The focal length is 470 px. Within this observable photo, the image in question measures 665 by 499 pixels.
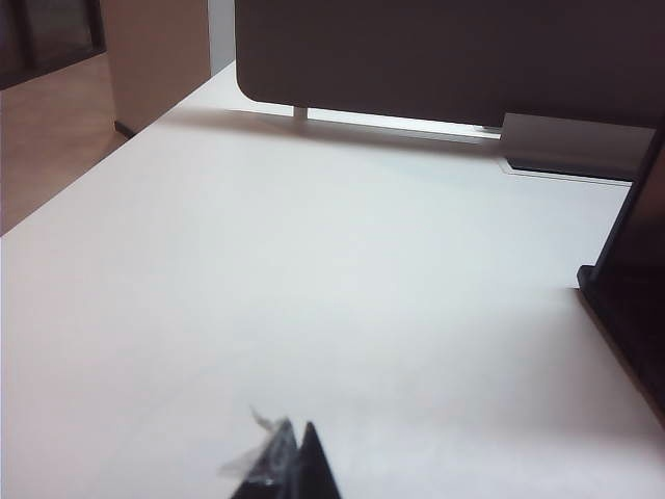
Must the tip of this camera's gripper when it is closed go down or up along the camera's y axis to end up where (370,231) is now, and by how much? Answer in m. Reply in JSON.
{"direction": "up", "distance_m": 0.058}

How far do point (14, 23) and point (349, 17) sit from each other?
3.86m

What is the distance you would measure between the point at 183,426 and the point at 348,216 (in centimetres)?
28.7

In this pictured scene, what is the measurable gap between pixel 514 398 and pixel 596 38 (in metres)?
0.59

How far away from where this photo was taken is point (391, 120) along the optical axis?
810 millimetres

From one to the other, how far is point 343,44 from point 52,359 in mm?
567

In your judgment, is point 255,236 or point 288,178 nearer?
point 255,236

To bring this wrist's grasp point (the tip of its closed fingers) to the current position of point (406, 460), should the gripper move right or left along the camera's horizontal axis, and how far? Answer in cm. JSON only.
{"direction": "right", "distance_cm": 4.5}

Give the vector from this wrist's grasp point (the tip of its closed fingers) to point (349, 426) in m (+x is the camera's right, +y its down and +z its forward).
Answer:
(0.014, 0.064, 0.179)

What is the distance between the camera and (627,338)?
0.34 meters

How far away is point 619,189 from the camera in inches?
25.09

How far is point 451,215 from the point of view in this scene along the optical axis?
0.52m

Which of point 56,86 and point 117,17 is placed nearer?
point 117,17

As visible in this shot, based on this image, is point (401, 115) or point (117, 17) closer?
point (401, 115)

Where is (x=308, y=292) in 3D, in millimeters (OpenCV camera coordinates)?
(-27, 34, 379)

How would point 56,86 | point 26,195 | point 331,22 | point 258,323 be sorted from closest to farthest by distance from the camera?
point 258,323, point 331,22, point 26,195, point 56,86

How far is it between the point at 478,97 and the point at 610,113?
20.6 centimetres

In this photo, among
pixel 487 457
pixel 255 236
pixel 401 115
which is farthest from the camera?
pixel 401 115

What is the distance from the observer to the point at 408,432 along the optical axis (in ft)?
0.90

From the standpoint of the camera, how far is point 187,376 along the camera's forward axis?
29.5 cm

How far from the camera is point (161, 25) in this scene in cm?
211.9

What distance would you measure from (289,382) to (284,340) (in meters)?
0.04

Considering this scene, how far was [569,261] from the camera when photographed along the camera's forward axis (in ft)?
1.51

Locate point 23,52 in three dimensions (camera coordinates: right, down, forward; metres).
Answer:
(-2.376, -1.482, 3.519)

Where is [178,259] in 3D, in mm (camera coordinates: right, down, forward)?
(-139, 7, 403)

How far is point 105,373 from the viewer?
29.1 cm

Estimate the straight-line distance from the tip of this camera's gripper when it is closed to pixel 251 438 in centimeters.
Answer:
18.4
